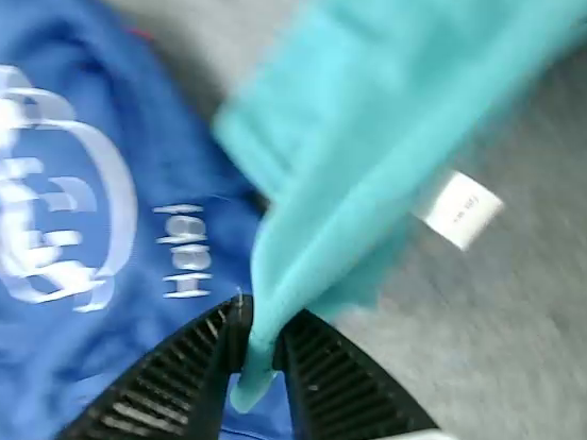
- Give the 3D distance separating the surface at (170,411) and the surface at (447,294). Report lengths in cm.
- Roughly 21.1 cm.
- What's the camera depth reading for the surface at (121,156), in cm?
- The camera is 28.3 cm from the surface at (121,156).
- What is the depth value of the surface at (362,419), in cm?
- Somewhere near 8.8 cm.
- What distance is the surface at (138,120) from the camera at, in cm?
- It's roughly 27.7 cm from the lens.
